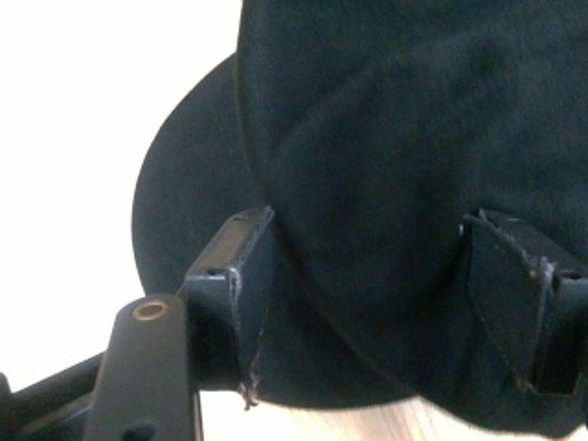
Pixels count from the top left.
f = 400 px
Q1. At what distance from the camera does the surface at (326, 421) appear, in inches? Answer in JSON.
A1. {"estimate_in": 6.6}

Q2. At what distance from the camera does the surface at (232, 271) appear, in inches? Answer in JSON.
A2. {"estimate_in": 3.0}

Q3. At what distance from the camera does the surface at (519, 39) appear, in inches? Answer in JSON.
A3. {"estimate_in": 4.1}

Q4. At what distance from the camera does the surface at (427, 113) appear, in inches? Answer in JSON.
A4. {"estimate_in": 4.3}

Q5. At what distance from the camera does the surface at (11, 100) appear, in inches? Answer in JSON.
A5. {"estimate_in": 6.8}

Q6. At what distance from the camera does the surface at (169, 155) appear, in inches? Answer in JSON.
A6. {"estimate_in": 6.1}

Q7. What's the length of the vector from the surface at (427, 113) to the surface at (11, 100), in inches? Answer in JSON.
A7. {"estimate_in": 6.5}

